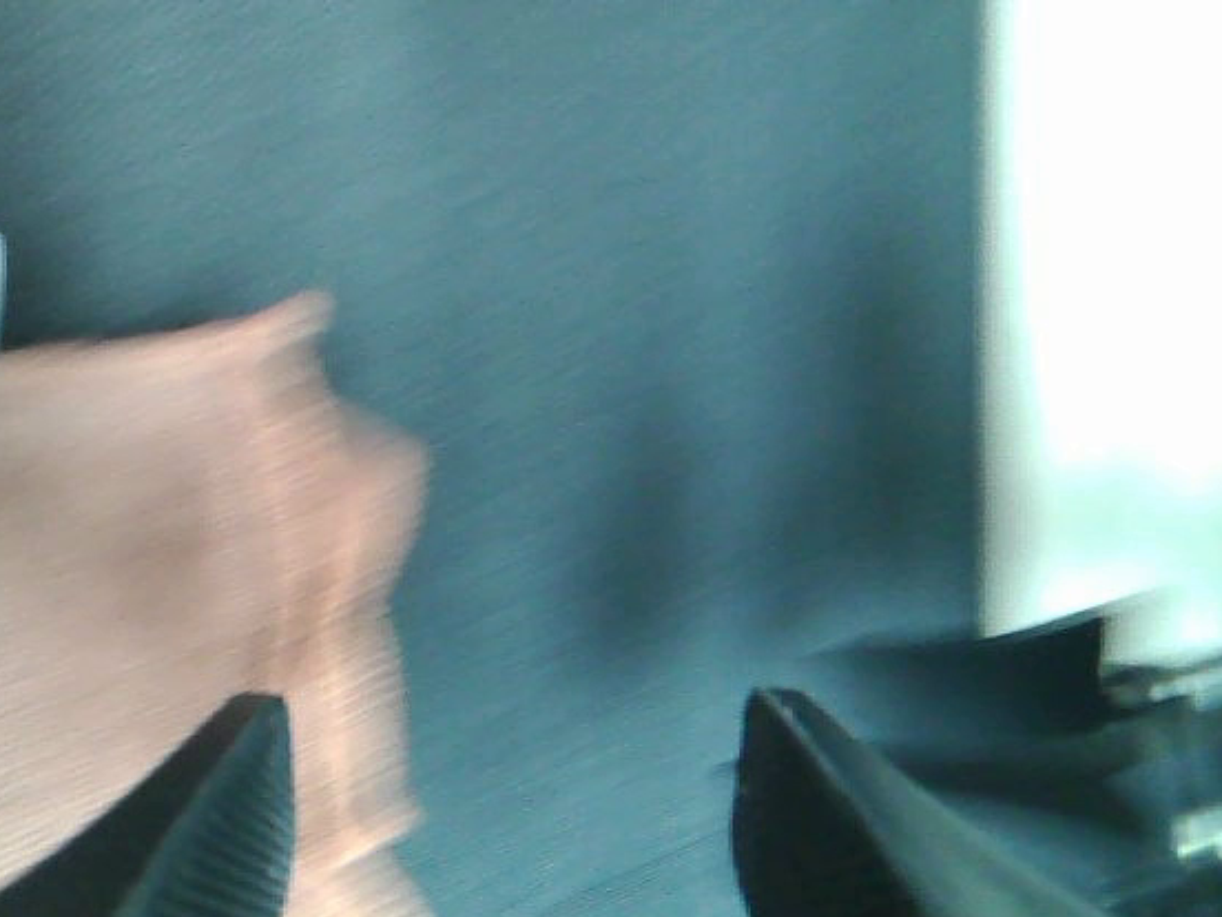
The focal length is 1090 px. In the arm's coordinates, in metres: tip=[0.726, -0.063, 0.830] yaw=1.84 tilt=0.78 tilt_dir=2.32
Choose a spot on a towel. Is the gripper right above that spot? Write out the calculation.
Towel: pixel (54, 621)
Spot straight below the gripper: (139, 645)
Gap right in the picture ≈ -0.014 m
Gap up in the picture ≈ 0.006 m
Picture right, in the arm's axes = (cos(yaw), sin(yaw)) = (cos(1.84), sin(1.84)) = (-0.266, 0.964)
Picture up, in the arm's axes = (-sin(yaw), cos(yaw)) = (-0.964, -0.266)
Move = gap right · picture right + gap up · picture up = -0.014 · (-0.266, 0.964) + 0.006 · (-0.964, -0.266) = (-0.002, -0.015) m
New position = tip + move = (0.726, -0.063) + (-0.002, -0.015) = (0.724, -0.078) m
Length of the move = √((-0.002)² + (-0.015)²) = 0.015 m
Lined up (within 0.02 m)? 0.015 < 0.02, so yes
